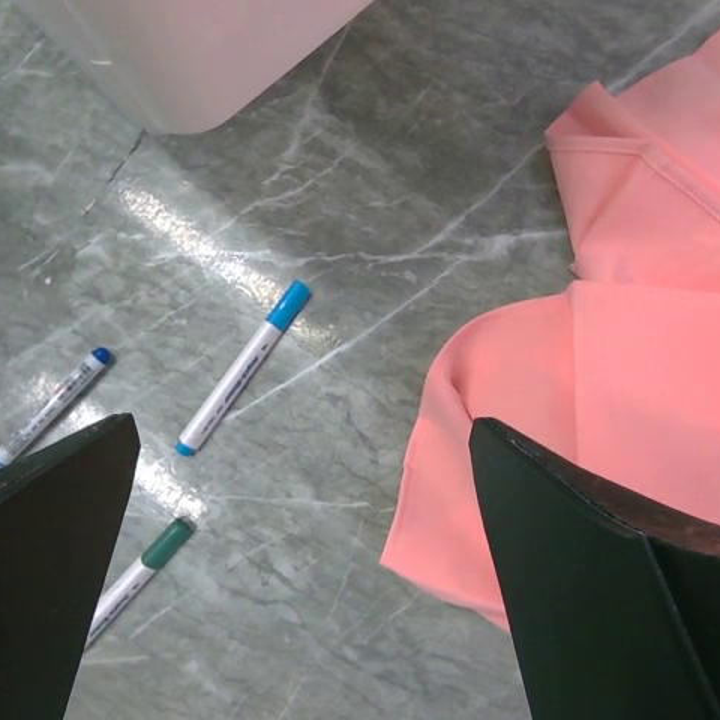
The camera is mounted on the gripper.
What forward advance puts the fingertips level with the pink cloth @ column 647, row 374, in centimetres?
about 9.8 centimetres
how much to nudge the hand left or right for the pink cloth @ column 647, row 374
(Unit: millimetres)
165 millimetres to the right
